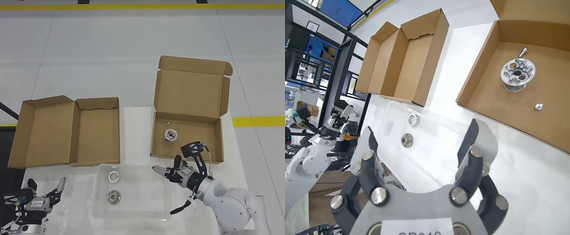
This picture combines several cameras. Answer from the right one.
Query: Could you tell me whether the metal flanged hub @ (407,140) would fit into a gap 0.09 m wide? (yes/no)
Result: yes
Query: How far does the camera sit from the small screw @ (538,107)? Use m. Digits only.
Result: 0.208
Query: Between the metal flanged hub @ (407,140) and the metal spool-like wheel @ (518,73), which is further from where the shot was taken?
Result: metal flanged hub
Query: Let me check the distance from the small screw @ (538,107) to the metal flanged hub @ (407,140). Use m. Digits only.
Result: 0.375
